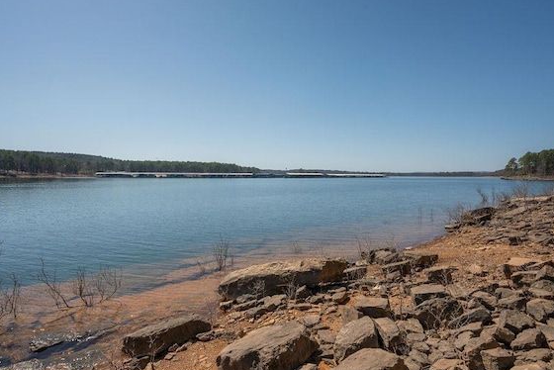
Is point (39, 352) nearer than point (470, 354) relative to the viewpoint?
No

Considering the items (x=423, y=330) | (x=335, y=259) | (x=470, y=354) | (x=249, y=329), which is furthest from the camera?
(x=335, y=259)

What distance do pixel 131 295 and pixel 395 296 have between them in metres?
9.05

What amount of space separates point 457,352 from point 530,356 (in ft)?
2.95

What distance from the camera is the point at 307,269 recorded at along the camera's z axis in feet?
35.5

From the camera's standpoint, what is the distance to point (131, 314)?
10.5m

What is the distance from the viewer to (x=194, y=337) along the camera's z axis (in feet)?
26.9

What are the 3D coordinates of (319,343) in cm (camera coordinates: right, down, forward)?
(77, 293, 641)

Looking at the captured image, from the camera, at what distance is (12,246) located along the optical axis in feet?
65.5

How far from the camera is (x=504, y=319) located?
5.72 meters

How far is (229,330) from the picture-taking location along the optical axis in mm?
8392

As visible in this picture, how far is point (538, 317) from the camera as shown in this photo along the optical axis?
6080 millimetres

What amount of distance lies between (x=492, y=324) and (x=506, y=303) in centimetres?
104

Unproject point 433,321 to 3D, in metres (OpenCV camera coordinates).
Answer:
(3.03, 2.63, 6.79)

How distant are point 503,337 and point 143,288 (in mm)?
11633

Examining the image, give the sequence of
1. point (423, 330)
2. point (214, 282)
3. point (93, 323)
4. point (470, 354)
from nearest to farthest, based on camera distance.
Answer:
point (470, 354) → point (423, 330) → point (93, 323) → point (214, 282)

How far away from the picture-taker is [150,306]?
1123 centimetres

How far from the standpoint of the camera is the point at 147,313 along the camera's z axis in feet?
34.9

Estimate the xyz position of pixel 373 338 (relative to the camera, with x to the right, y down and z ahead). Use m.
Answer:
(1.50, 2.40, 5.45)

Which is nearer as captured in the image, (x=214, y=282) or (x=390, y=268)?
(x=390, y=268)

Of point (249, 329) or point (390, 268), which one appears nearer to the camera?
point (249, 329)

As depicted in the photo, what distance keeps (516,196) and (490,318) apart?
1310 inches

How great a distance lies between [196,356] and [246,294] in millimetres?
3545
